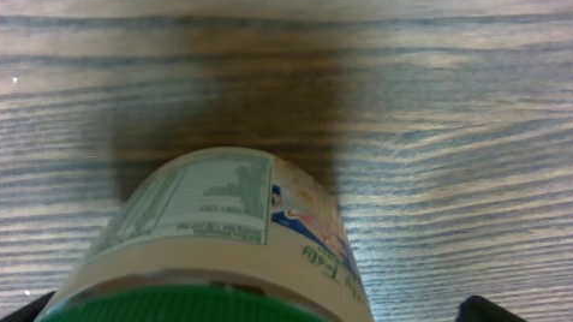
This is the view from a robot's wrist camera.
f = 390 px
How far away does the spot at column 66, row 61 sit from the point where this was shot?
Looks like 10.1 cm.

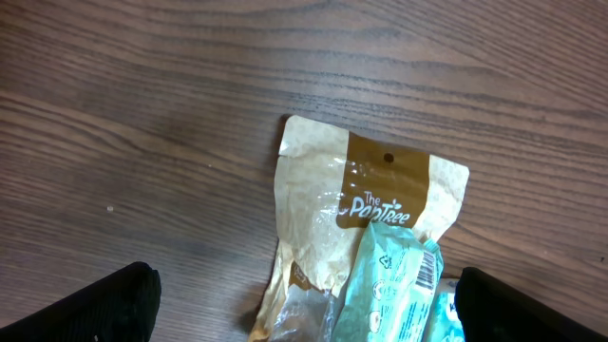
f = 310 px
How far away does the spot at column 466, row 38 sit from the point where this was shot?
Looks like 22.3 cm.

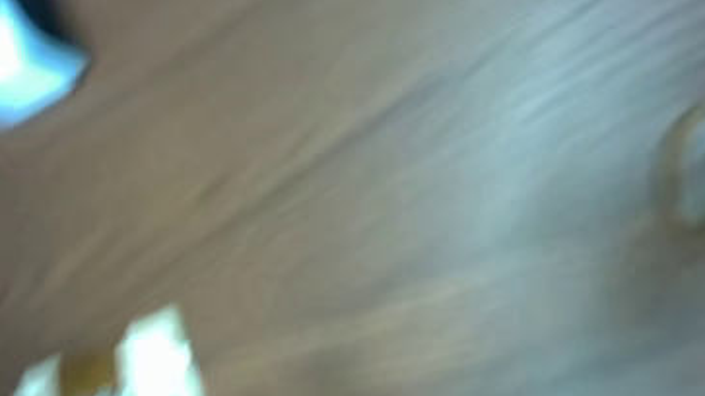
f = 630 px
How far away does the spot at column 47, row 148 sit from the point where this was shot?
Looks like 50.2 cm.

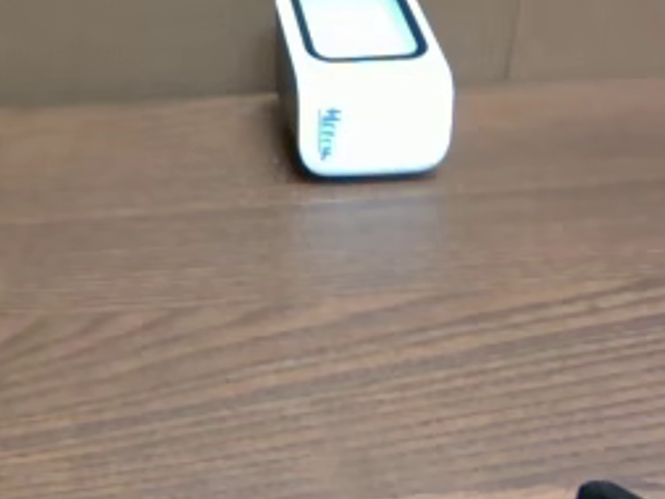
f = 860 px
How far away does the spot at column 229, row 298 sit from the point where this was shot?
Looks like 41.1 cm.

